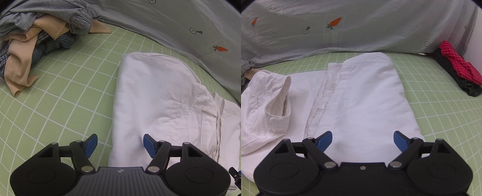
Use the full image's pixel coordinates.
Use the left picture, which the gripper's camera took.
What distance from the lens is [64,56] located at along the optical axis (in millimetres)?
249

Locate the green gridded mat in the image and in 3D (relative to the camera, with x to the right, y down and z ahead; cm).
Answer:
(63, 93), at (-11.4, -3.1, 20.5)

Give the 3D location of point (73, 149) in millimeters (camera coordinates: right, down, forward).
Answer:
(-38, 33, 83)

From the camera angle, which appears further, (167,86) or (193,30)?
(193,30)

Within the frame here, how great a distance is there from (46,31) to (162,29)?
41.4cm

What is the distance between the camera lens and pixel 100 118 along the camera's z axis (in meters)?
0.200

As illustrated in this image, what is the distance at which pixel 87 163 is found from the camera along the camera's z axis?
6.6 centimetres

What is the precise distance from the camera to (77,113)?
0.195 m

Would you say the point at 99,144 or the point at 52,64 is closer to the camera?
the point at 99,144

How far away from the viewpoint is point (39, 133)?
0.162 meters

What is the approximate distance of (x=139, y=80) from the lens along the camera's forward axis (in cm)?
19.5

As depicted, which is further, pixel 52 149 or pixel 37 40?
pixel 37 40

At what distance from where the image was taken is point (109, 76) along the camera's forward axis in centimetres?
24.6

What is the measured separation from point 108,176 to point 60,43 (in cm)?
30.9

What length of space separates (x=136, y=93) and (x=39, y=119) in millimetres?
186

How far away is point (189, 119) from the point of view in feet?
0.651

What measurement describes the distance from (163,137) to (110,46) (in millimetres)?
285

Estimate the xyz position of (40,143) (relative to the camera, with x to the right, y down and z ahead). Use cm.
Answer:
(-14.0, 5.9, 15.5)
